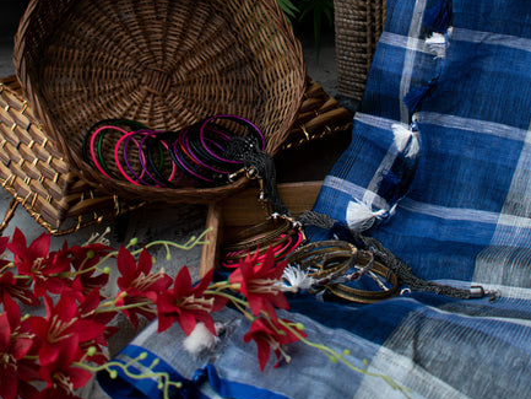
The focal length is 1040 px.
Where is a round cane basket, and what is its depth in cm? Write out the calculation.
Position in the image: (157, 49)
Opposite edges: (17, 34), (304, 64)
Size in the image = √((304 - 17)² + (64 - 34)²) = 289 px
Real size ≈ 28.8 cm
Depth = focal length · real size / size in the image = 1040 · 28.8 / 289 = 103.6 cm
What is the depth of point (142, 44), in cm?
106.2
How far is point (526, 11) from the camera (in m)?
0.884
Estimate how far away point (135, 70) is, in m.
1.057
